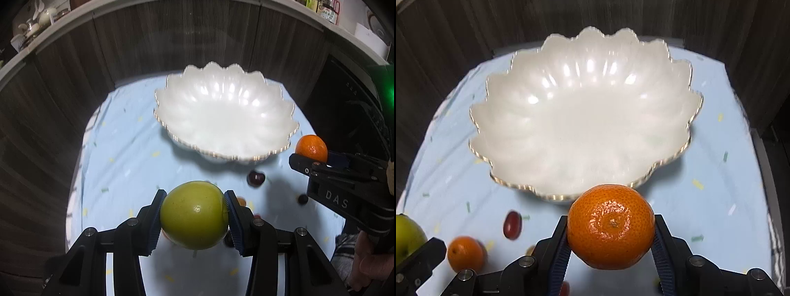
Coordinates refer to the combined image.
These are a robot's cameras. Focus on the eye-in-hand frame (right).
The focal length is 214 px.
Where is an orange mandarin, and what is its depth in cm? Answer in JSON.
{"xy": [611, 227], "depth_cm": 9.2}
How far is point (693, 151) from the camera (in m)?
0.253
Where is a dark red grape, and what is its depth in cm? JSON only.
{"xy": [512, 224], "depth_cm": 21.3}
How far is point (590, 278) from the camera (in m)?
0.193
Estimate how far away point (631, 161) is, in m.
0.243
